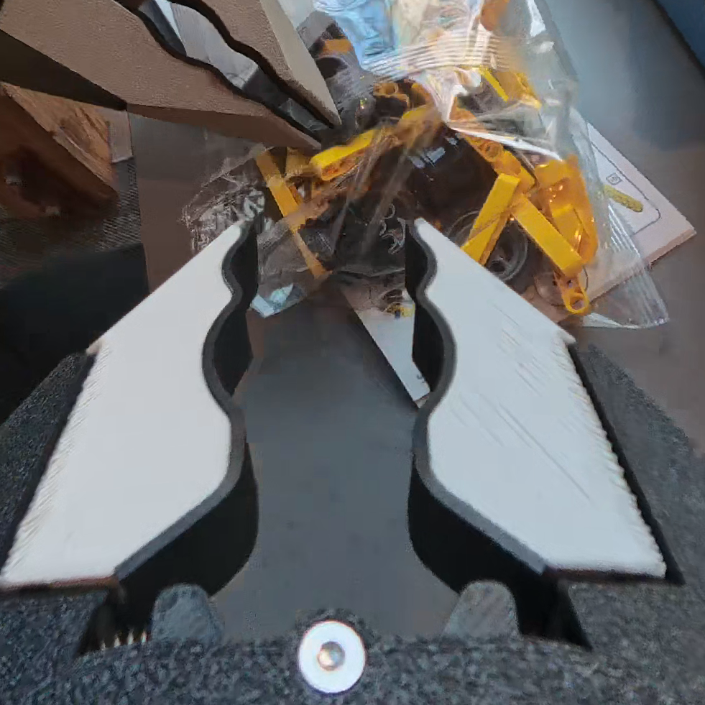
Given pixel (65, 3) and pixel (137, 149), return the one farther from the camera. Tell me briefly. pixel (137, 149)
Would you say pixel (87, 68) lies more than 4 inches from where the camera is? yes
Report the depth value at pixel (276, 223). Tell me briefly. Maybe 8.7 inches.
